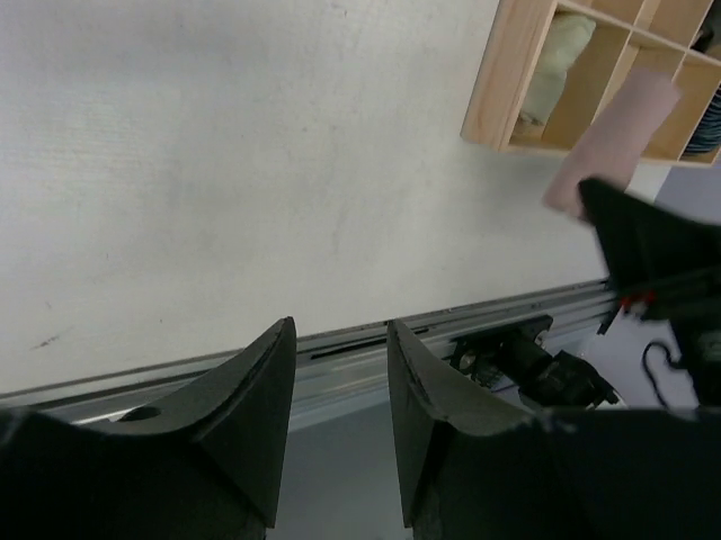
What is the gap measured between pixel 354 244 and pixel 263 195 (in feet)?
0.337

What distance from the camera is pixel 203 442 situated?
2.41 inches

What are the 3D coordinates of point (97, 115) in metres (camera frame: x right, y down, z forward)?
(-0.147, -0.090, 0.247)

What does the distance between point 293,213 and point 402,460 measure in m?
0.271

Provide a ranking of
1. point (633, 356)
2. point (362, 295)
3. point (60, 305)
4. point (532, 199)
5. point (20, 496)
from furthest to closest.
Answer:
point (633, 356) > point (532, 199) > point (362, 295) > point (60, 305) > point (20, 496)

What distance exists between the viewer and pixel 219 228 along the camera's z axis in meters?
0.321

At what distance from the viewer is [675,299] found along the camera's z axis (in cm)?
27.3

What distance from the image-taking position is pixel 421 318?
510 millimetres

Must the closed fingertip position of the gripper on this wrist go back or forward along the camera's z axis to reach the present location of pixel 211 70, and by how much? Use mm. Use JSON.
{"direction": "forward", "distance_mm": 117}

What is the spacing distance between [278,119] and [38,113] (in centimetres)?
13.7

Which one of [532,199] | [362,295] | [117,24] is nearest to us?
[117,24]

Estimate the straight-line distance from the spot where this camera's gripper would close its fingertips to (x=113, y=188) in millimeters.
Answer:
202

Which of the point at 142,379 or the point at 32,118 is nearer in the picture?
the point at 32,118

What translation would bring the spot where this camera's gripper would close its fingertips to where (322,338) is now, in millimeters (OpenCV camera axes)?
(-30, 45, 288)

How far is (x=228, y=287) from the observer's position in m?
0.350

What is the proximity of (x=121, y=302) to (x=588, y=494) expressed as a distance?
334mm

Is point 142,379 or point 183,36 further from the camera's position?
point 142,379

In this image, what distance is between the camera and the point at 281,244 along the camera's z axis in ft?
1.169

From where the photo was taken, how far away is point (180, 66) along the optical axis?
25.7 centimetres

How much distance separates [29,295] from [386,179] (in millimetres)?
270

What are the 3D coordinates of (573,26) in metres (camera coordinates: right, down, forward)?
(0.175, -0.201, 0.354)

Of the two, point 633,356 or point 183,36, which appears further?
point 633,356

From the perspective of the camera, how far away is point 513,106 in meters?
0.349

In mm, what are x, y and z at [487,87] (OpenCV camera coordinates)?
(108, -157, 367)

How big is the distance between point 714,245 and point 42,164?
39.1 centimetres

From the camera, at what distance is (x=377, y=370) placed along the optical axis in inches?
20.31

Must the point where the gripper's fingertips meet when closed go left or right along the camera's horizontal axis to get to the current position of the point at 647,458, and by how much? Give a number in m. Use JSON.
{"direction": "right", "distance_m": 0.025}
